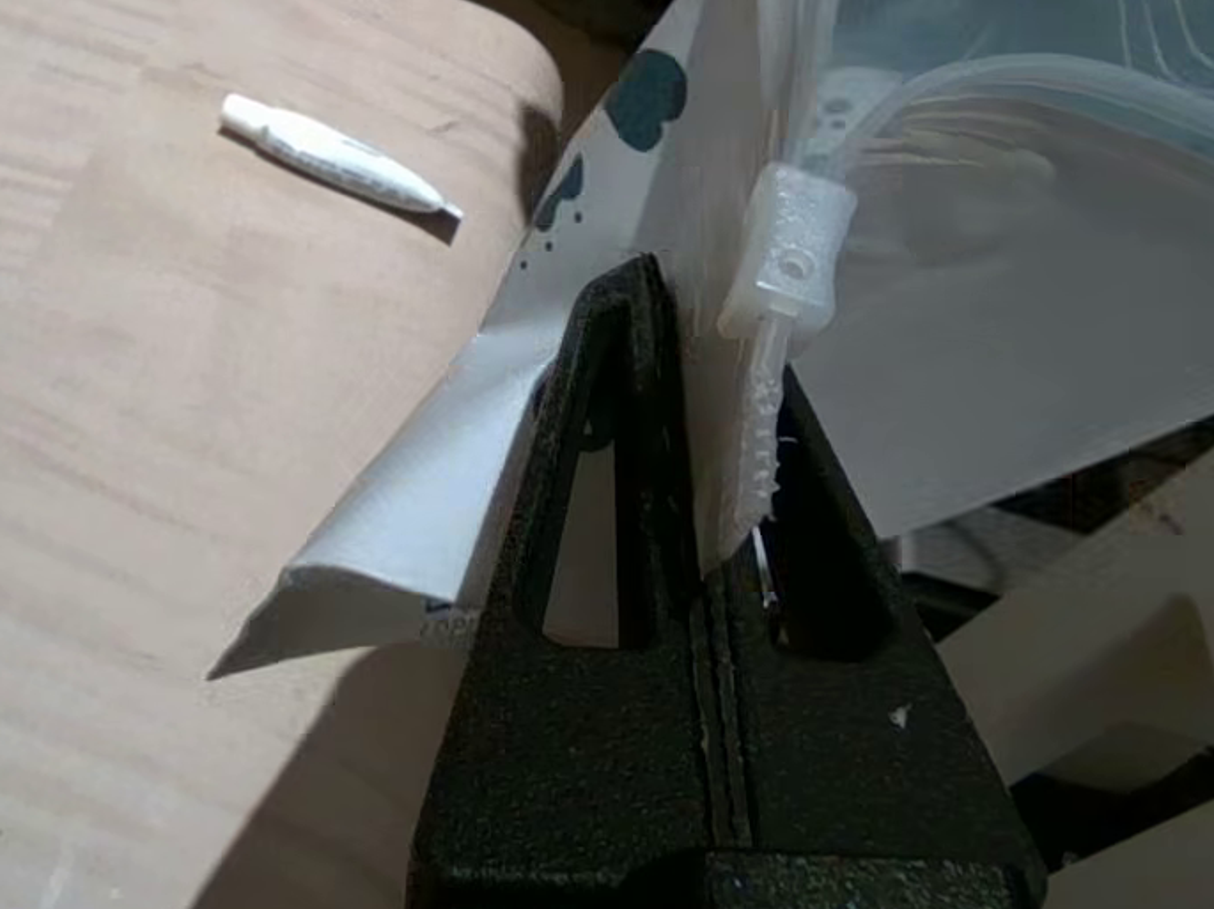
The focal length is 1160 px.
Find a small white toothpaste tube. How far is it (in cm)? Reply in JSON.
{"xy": [289, 133], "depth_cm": 32.8}
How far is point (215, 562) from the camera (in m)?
0.25
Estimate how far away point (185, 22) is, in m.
0.35
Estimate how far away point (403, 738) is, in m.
0.25
